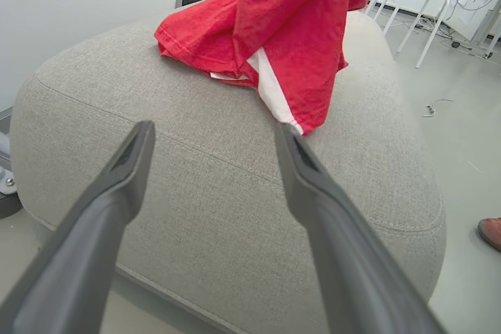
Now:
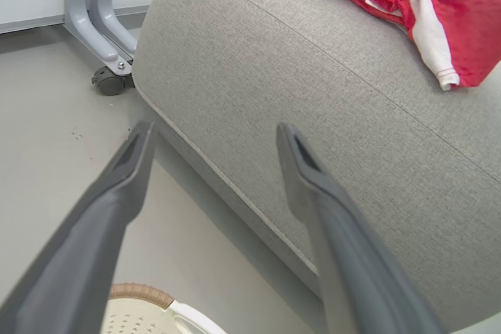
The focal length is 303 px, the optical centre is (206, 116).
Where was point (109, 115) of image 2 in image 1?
[13, 239]
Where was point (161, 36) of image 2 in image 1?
[29, 159]
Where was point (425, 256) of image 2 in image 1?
hidden
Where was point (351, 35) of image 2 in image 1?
[203, 115]
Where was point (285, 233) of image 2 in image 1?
[216, 314]
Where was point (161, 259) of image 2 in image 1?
out of view
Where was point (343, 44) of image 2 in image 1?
[197, 129]
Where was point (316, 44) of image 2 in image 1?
[172, 137]
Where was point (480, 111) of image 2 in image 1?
[333, 153]
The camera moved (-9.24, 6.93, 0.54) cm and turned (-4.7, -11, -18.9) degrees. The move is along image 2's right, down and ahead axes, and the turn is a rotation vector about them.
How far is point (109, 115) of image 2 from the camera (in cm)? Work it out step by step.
In image 1: (13, 239)
Lens distortion: too large to triangulate
Depth by eye ≈ 59.1 cm
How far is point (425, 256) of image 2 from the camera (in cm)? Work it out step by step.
In image 1: hidden, so can't triangulate
Depth by eye ≈ 28.2 cm
